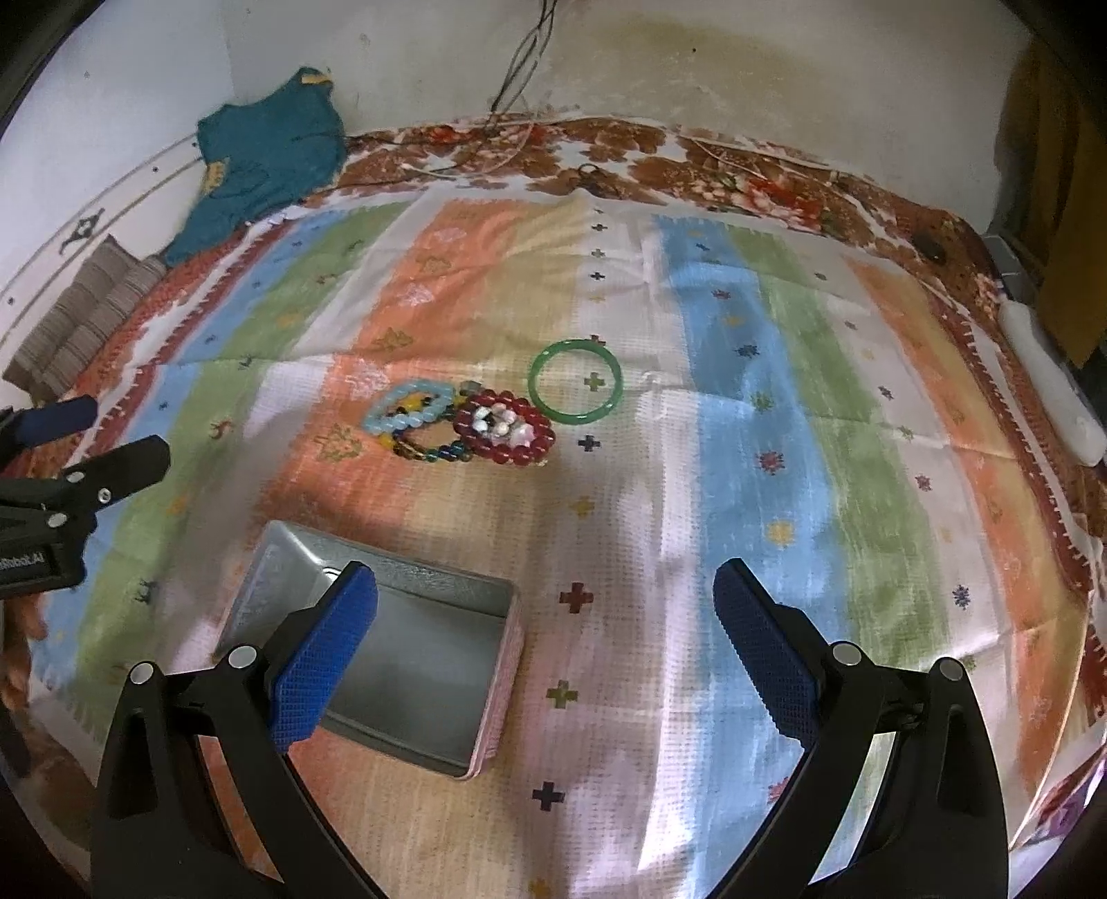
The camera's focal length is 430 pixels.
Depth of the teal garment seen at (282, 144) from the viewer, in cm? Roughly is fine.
That's 62 centimetres.

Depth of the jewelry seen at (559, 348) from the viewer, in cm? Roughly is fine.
That's 34 centimetres.

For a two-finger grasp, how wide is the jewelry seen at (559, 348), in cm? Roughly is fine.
Roughly 7 centimetres.

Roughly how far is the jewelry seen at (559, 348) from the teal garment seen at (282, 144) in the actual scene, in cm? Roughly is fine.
It's about 91 centimetres.

